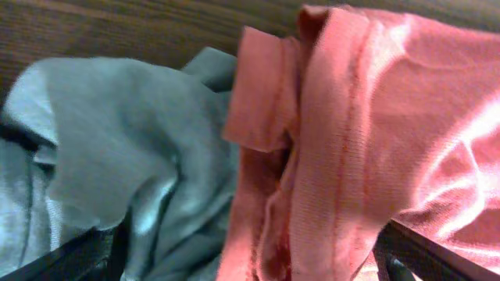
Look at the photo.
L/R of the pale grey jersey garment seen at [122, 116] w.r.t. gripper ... left
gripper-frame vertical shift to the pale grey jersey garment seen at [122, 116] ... 46 mm up
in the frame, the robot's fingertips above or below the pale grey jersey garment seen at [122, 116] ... below
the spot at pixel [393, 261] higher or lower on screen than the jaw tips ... lower
